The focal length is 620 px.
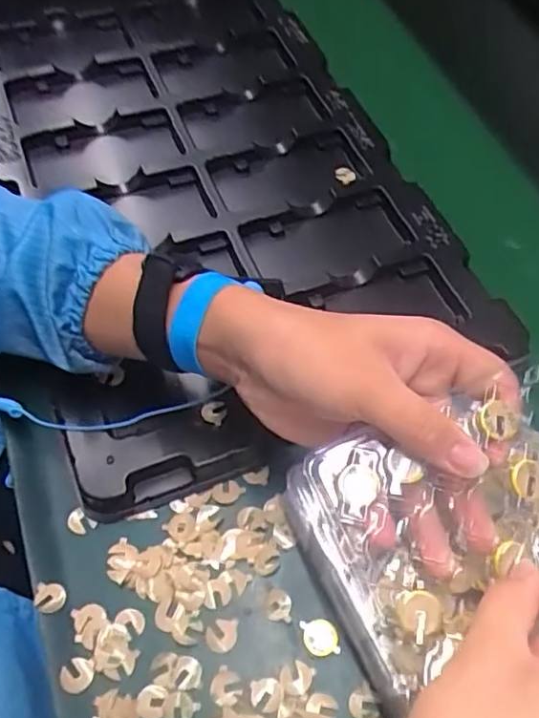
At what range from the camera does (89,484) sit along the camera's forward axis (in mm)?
390

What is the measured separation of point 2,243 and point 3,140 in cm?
21.4

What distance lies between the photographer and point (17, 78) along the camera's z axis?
59.9 cm

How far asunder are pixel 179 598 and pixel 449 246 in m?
0.33

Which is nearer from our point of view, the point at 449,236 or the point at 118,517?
the point at 118,517

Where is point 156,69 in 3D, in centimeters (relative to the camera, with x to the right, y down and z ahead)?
(-10.6, -27.4, 61.2)

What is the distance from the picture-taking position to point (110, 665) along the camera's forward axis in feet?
1.12

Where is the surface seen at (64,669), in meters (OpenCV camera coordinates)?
(-0.114, 0.174, 0.344)

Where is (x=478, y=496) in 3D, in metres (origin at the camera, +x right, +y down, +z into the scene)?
(0.101, 0.066, 0.290)

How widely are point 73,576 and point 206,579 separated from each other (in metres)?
0.08

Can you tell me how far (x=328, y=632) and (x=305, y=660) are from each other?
20 mm

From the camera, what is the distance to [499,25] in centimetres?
82.6

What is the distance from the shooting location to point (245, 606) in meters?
0.36

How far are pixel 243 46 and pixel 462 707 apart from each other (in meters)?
0.63

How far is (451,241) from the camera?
1.632ft

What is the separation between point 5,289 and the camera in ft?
1.26

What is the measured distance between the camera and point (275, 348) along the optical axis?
0.31m

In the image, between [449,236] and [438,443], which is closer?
[438,443]

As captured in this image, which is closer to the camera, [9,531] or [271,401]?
[271,401]

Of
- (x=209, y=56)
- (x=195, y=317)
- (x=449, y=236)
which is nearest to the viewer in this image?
(x=195, y=317)

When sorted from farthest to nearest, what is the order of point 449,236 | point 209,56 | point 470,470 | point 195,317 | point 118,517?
point 209,56 → point 449,236 → point 118,517 → point 195,317 → point 470,470

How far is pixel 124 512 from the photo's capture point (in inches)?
15.56

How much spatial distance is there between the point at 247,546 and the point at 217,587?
0.03 meters
